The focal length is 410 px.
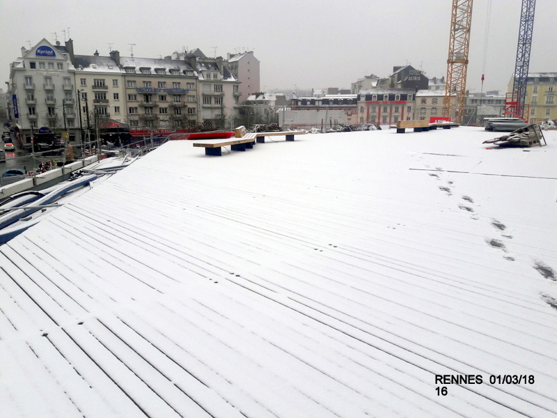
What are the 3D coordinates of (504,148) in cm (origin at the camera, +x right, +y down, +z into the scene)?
(712, -190, 1277)

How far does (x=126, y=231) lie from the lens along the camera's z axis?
5.02 meters

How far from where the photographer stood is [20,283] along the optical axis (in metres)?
3.75

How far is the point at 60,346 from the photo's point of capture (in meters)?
2.71

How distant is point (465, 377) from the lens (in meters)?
2.33

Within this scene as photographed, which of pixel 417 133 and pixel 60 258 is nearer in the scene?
pixel 60 258

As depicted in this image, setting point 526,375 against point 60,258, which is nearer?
point 526,375

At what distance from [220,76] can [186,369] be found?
56256 mm

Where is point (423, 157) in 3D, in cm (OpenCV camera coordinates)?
(392, -138, 1095)

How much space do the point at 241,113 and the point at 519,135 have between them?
158 feet

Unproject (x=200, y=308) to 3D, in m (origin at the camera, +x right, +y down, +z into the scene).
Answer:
(-0.60, 0.76, 3.12)

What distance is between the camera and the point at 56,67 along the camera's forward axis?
147ft

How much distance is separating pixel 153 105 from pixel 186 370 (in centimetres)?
5165

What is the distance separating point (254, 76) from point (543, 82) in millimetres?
48306

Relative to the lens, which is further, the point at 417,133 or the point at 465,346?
the point at 417,133

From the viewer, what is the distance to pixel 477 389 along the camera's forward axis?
7.34 ft

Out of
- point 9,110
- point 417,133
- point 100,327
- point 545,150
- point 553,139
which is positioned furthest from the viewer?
point 9,110

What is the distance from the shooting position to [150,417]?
2.10 meters

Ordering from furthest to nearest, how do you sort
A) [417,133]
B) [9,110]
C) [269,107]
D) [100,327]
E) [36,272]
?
[9,110]
[269,107]
[417,133]
[36,272]
[100,327]

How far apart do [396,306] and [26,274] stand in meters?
3.47

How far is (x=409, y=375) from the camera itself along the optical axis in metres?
2.34

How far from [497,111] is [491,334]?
69.8m

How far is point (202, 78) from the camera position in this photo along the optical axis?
2104 inches
